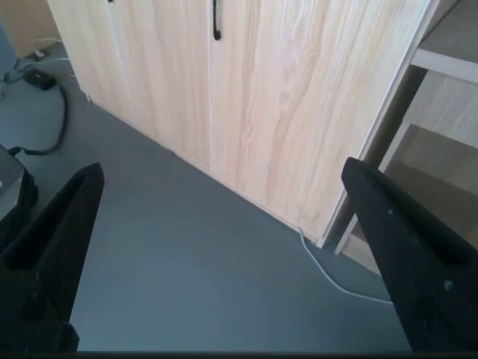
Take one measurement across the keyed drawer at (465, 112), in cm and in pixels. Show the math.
Actual size ≈ 9.9 cm
Endpoints: (456, 139), (476, 85)
Size in pixels = √((476 - 456)² + (139 - 85)²) = 58 px
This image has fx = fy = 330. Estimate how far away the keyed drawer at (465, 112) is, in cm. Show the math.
Depth = focal length × actual size / size in pixels = 330 × 9.9 / 58 = 56.3 cm
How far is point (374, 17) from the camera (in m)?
0.554
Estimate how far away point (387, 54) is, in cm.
57.5
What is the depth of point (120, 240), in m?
1.072
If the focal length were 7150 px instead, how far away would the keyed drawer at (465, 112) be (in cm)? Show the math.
Depth = focal length × actual size / size in pixels = 7150 × 9.9 / 58 = 1220.4 cm
